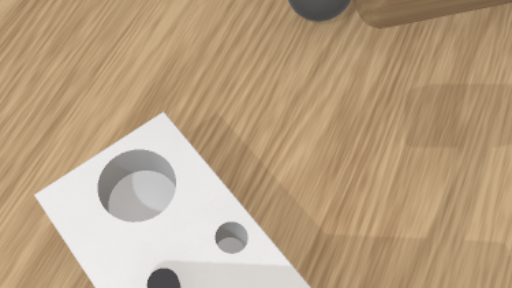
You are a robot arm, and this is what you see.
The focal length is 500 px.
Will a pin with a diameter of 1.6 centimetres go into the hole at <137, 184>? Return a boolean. True
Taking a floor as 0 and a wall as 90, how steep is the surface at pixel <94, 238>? ~0°.
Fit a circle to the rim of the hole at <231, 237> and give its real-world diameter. ~1.3 centimetres.
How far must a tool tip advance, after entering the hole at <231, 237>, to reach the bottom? ~2.2 centimetres.
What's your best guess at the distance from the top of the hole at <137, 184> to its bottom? ~2.2 centimetres.
